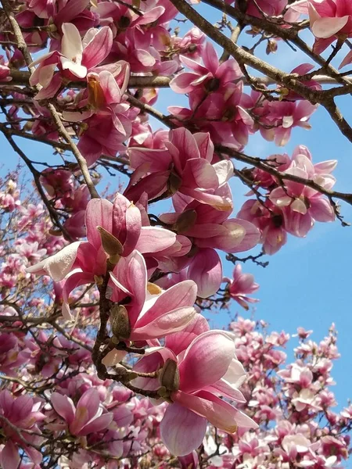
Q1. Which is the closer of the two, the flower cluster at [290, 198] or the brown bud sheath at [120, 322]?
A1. The brown bud sheath

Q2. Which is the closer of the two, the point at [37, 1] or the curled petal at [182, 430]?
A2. The curled petal at [182, 430]

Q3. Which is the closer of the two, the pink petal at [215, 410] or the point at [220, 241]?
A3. The pink petal at [215, 410]

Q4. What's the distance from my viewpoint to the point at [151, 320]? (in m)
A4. 0.63 metres

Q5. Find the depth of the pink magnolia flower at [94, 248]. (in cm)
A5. 66 centimetres

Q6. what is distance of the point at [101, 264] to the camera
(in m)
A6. 0.66 metres

